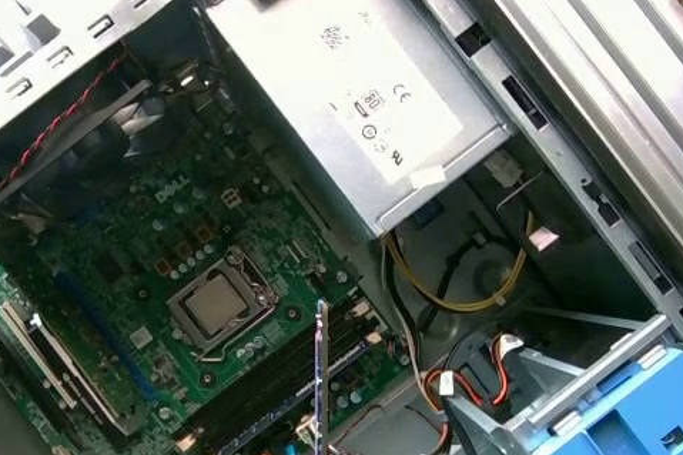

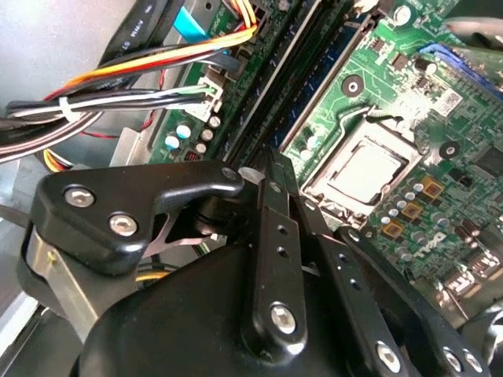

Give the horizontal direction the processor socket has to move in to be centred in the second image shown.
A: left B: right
A
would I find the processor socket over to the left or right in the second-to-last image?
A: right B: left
B
